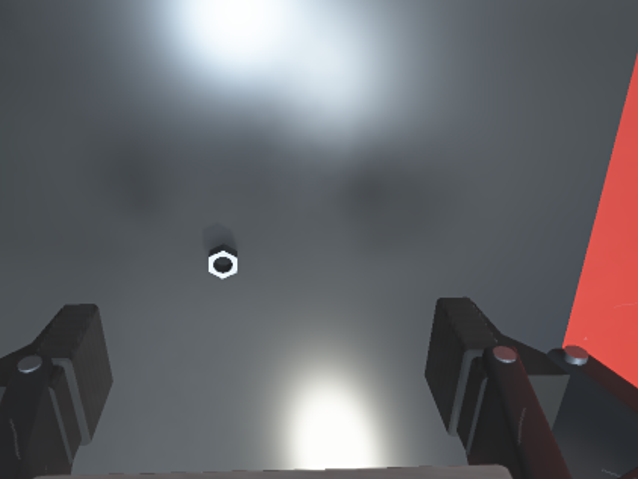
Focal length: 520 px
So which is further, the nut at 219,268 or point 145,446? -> point 145,446
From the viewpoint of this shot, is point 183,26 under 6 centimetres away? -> no
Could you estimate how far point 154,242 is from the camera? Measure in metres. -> approx. 0.170 metres
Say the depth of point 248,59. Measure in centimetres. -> approx. 14.6 centimetres
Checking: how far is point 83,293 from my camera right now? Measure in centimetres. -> approx. 17.6 centimetres
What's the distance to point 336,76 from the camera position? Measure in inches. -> approx. 6.0 inches
